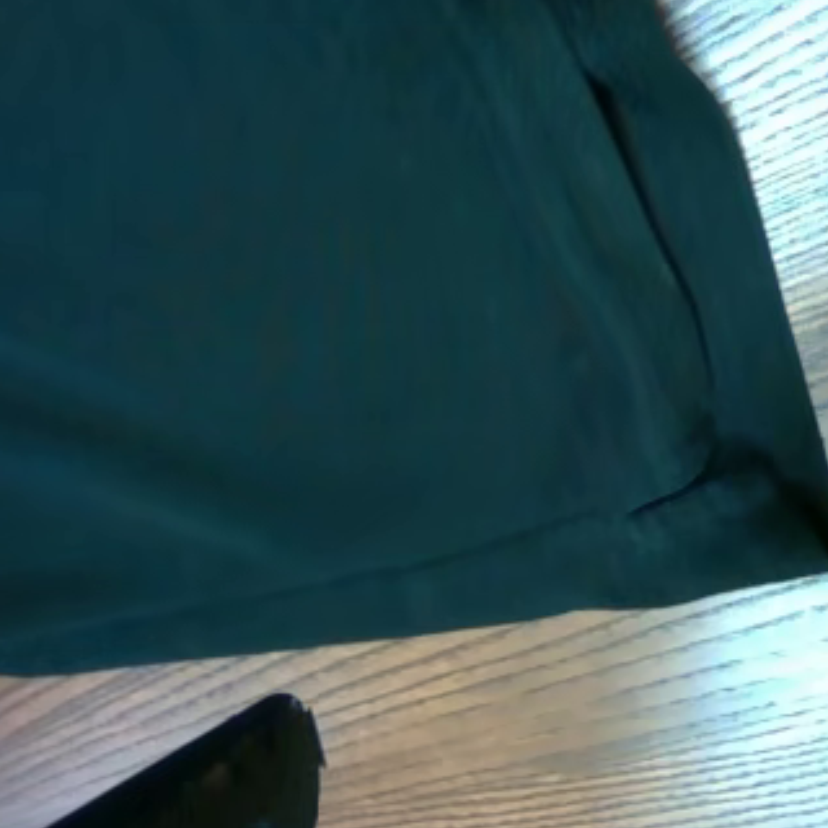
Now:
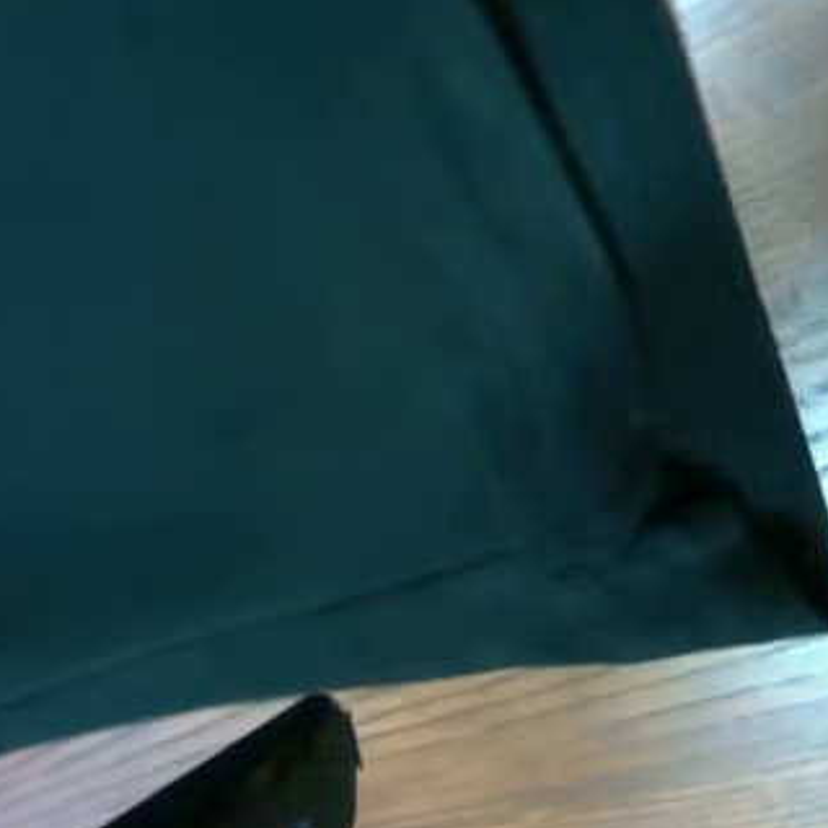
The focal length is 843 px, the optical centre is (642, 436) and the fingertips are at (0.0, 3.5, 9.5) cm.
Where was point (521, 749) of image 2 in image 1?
[546, 712]
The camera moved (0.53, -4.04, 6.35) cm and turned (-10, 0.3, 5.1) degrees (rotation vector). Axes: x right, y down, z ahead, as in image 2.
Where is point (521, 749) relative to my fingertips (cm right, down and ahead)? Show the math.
In image 1: (546, 712)
Lens distortion: small
Corrected for the turn = (546, 712) rotated by (10, -0.3, -5.1) degrees = (563, 564)
Shift in y = 564 - 749 = -185 px
Pixels from centre = 564 - 436 = 128 px
Depth = (focal length · move down - pixels from centre · move ahead) / shift = (843 · (-4.04) - 128 · 6.35) / (-185) = (-3405.72 - 812.8) / (-185) = -4218.52 / (-185) = 22.8 cm
Right of the camera = (x - centre x) · depth / focal length = (521 - 642) · 22.8 / 843 = -3.3 cm
Down from the camera = (y - centre y) · depth / focal length = (749 - 436) · 22.8 / 843 = 8.5 cm
Offset = (right, down, depth) - fingertips = (-3.3, 8.5, 22.8) - (0.0, 3.5, 9.5) = (-3.3, 5.0, 13.3) cm
Between the fingers? no
